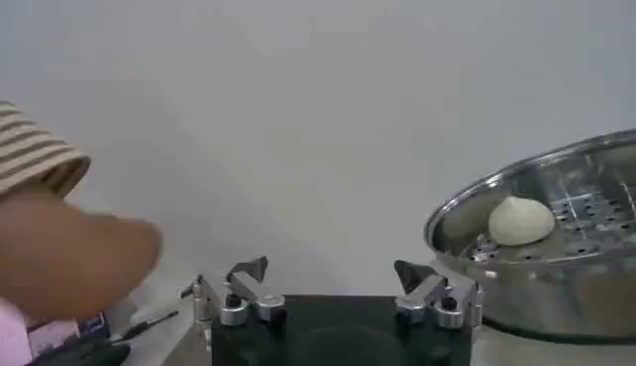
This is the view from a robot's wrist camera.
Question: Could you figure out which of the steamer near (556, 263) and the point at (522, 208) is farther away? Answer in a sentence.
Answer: Of the steamer near (556, 263) and the point at (522, 208), the camera is farther from the point at (522, 208).

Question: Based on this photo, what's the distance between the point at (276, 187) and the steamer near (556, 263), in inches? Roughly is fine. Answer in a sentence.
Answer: As the crow flies, the point at (276, 187) to the steamer near (556, 263) is 21 in.

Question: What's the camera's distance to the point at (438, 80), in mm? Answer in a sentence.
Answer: From where the picture was taken, the point at (438, 80) is about 623 mm away.

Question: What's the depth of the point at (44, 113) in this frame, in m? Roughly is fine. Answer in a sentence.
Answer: The distance from the camera to the point at (44, 113) is 0.71 m.

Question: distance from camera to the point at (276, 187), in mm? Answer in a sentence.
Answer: The distance between the lens and the point at (276, 187) is 698 mm.

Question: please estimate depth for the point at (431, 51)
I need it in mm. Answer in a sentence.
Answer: The point at (431, 51) lies at roughly 614 mm from the camera.

